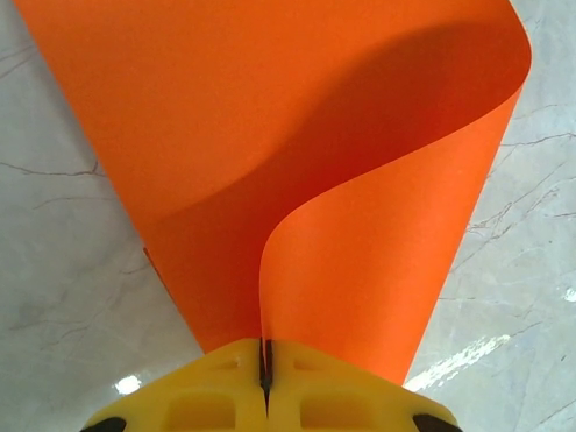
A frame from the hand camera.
Comparing how far the point at (263, 146) and the point at (282, 390) are from the camera, the nearer is the point at (282, 390).
Between the point at (553, 144) and the point at (52, 424), the one that lies farther from the camera is the point at (553, 144).
Of the two, the point at (23, 267) and the point at (518, 282), the farther is the point at (518, 282).
